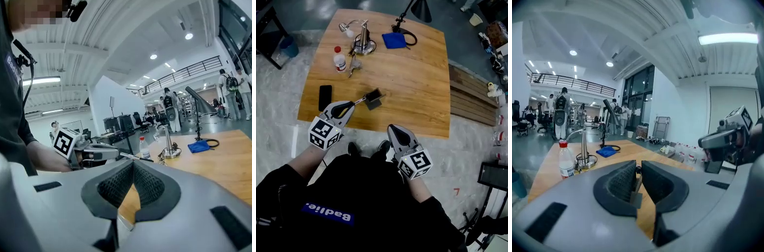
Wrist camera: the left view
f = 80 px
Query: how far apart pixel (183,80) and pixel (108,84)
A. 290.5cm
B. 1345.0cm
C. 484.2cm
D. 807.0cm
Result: C
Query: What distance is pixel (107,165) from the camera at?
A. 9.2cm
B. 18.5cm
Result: A
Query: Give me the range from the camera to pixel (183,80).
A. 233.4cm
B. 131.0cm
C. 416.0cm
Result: C
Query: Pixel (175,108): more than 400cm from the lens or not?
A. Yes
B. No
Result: B
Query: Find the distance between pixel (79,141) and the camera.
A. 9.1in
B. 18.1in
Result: A
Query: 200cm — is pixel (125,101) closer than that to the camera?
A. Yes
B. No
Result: B
